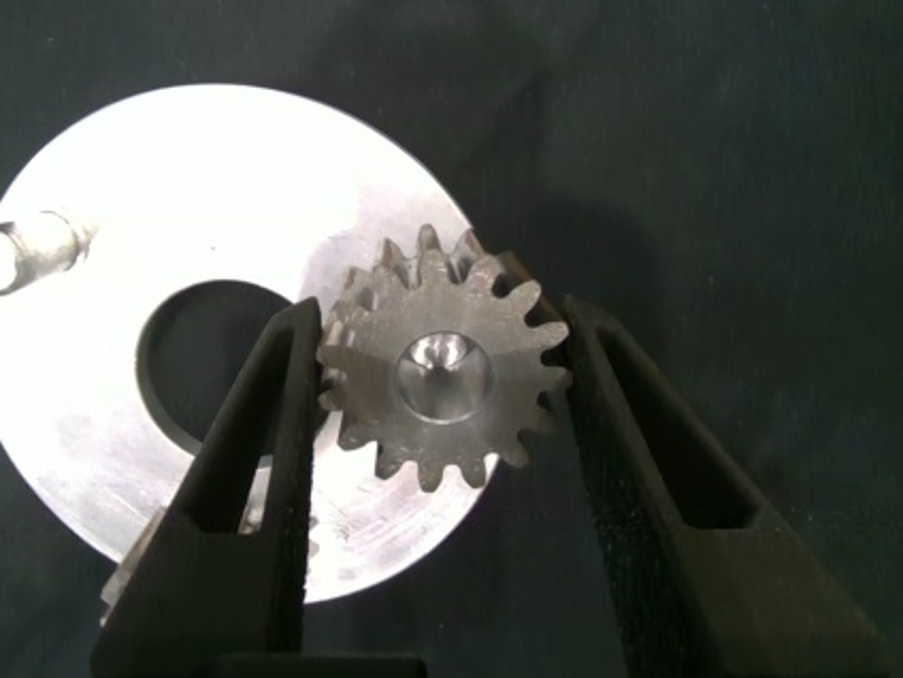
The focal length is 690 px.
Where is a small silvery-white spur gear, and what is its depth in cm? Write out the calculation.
Pixel: (437, 372)
Edge pixels: (344, 292), (523, 429)
Apparent span = √((523 - 344)² + (429 - 292)²) = 225 px
Real span ≈ 3.6 cm
Depth = focal length · real span / apparent span = 690 · 3.6 / 225 = 11.0 cm
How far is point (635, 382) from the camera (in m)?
0.098
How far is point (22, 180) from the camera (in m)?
0.156
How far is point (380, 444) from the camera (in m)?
0.114
